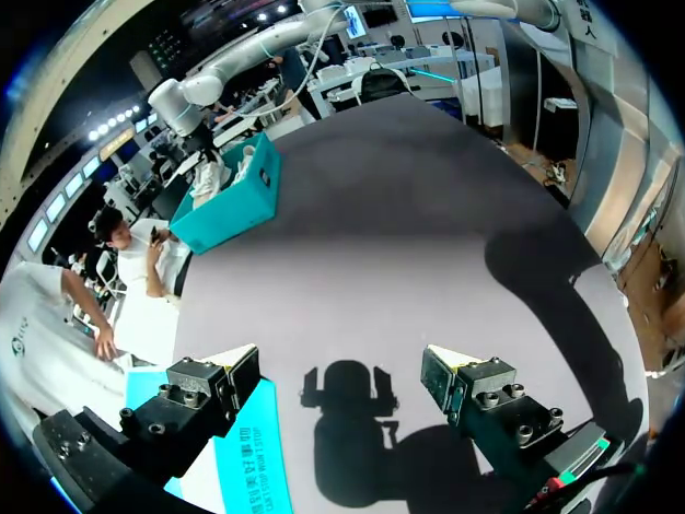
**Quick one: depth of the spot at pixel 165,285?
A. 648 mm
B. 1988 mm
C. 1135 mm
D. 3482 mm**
C.

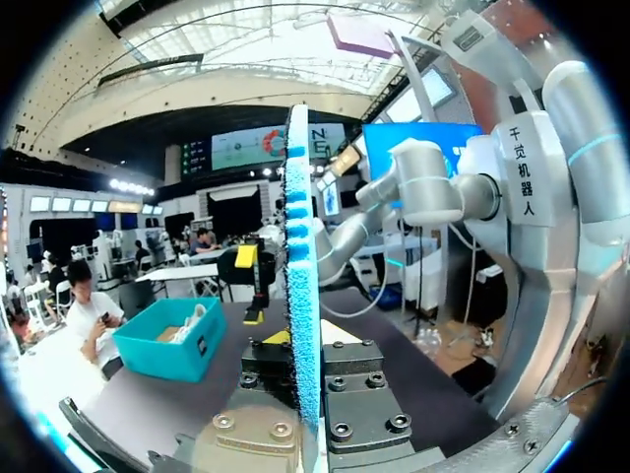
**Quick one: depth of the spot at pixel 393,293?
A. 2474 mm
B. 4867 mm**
A.

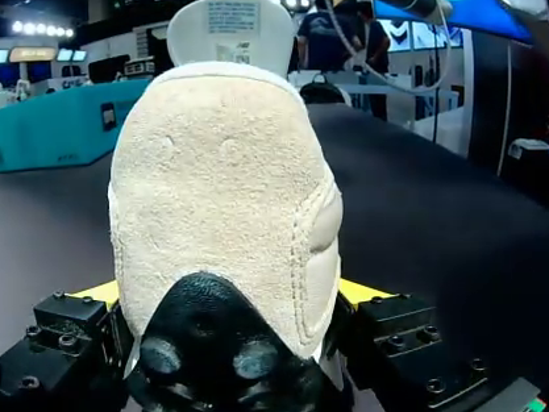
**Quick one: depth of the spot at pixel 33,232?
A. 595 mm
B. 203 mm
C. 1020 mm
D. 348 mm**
B.

